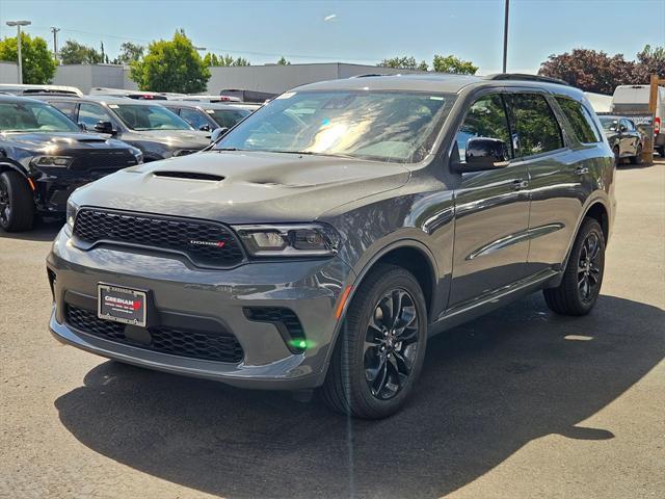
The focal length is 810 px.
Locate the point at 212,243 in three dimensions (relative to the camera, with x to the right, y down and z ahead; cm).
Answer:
(-55, -3, 372)

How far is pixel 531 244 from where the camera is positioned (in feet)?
18.0

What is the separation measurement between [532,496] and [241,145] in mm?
2929

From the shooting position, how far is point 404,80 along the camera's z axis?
17.6ft

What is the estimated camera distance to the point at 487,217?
16.1ft

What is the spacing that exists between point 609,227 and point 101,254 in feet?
14.7

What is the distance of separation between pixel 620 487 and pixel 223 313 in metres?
1.92

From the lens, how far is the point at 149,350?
12.7ft

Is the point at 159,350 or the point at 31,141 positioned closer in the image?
the point at 159,350

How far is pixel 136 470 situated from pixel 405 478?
119 cm

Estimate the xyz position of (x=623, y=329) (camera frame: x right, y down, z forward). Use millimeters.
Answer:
(2250, 614, 6258)

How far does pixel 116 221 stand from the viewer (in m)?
4.00

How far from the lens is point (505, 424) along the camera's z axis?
423 cm

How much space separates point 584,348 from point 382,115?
222 centimetres

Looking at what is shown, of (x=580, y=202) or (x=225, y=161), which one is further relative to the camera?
(x=580, y=202)

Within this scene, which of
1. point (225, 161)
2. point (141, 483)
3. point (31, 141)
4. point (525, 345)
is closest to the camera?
point (141, 483)

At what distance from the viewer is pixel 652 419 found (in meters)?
4.39

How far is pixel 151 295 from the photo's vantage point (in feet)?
12.3

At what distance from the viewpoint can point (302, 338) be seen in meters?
3.67

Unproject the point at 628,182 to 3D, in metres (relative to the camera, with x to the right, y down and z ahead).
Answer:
(7.12, -1.61, 19.52)

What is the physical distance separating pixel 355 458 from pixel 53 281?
188 cm

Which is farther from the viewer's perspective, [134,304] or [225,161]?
[225,161]

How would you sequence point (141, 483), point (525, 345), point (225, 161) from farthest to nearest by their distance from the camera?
point (525, 345), point (225, 161), point (141, 483)
